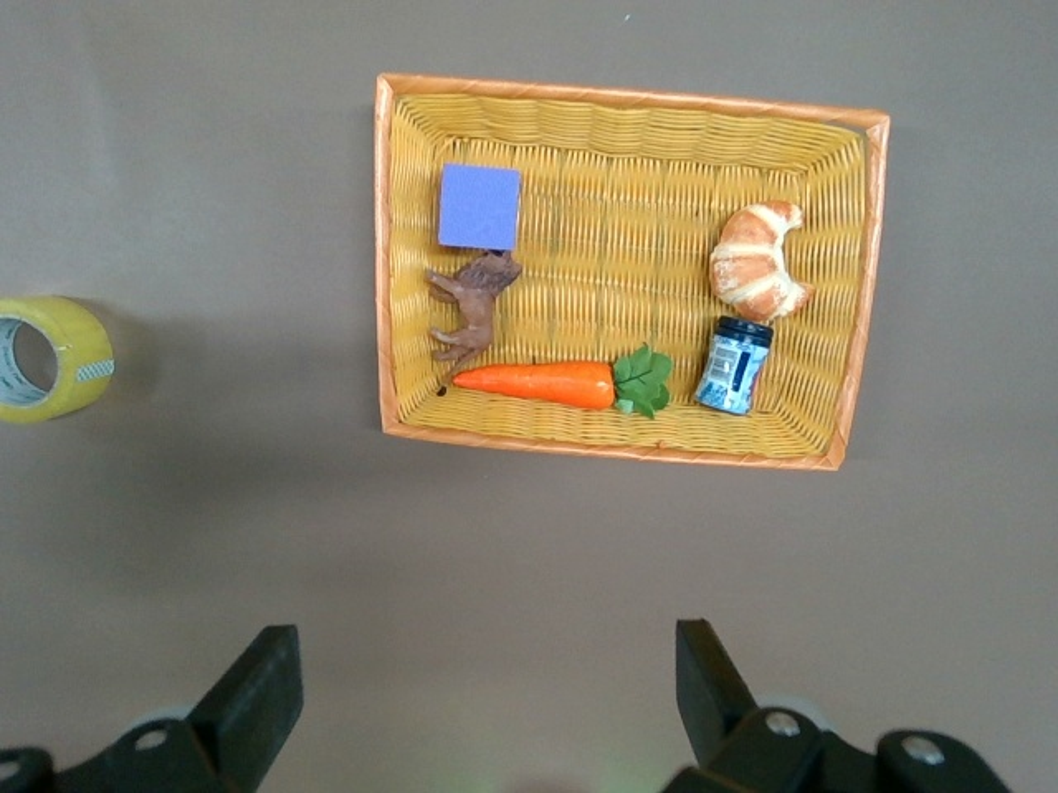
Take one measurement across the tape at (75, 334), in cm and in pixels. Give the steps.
True size: about 10.4 cm
Edge pixels: (57, 298), (57, 415)
Size in the image = 415 - 298 = 117 px
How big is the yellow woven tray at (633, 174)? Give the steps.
True size: about 39.2 cm
Edge pixels: (378, 255), (872, 292)
Size in the image = sqrt((872 - 378)^2 + (292 - 255)^2) = 495 px
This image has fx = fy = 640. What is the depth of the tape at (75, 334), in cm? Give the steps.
Distance = focal length * true size / size in the image = 640 * 10.4 / 117 = 56.9 cm
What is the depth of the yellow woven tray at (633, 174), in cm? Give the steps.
Distance = focal length * true size / size in the image = 640 * 39.2 / 495 = 50.7 cm
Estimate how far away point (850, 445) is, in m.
0.597
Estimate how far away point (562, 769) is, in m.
0.667
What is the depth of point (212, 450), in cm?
60.5
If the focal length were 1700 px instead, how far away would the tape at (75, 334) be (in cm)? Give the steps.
Distance = focal length * true size / size in the image = 1700 * 10.4 / 117 = 151.1 cm
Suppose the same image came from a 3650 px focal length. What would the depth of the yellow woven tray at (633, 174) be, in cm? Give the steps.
Distance = focal length * true size / size in the image = 3650 * 39.2 / 495 = 289.1 cm
